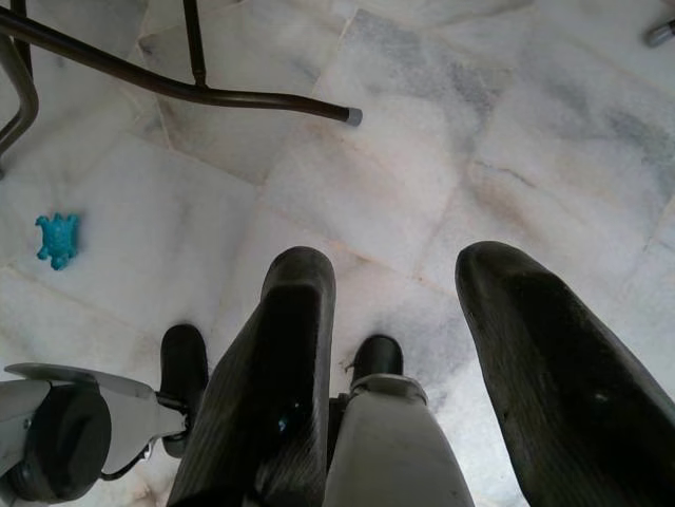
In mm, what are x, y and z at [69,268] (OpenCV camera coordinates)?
(-416, 27, 662)

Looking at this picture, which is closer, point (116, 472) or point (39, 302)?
point (116, 472)

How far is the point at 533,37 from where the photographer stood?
65.0cm

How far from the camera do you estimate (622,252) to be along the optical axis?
619mm

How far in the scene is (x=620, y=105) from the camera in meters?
0.637

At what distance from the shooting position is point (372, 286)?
63.2cm

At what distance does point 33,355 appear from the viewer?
65.2 centimetres

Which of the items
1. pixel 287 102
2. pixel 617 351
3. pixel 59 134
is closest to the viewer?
pixel 617 351

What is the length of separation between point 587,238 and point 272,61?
21.49 inches

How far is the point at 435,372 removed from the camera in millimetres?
613

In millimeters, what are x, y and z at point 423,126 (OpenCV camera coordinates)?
(131, -190, 650)

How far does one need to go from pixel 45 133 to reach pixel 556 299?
819 millimetres

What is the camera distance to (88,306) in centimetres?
65.4

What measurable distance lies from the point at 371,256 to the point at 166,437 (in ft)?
1.204

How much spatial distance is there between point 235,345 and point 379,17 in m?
0.706

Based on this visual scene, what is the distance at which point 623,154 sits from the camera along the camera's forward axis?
63.1cm
